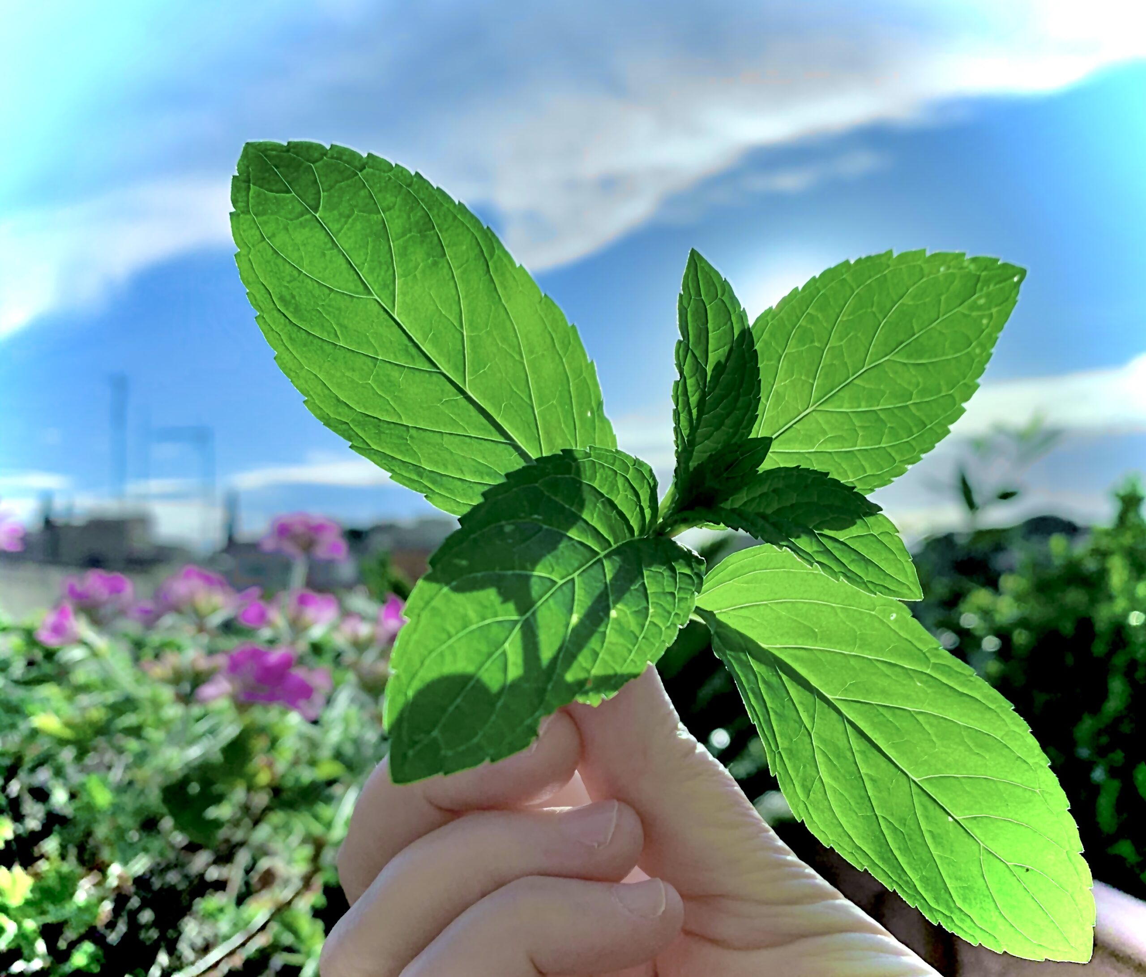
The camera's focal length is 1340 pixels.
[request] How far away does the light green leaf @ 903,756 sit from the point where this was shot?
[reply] About 16.2 cm.
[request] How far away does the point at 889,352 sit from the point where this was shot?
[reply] About 16.6 cm.
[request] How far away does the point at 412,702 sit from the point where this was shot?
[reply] About 12.9 cm.
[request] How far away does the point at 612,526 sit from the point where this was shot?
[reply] About 14.9 cm.
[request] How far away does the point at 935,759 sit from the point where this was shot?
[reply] About 16.2 cm.
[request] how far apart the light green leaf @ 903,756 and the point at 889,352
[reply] The distance is about 4.9 cm.
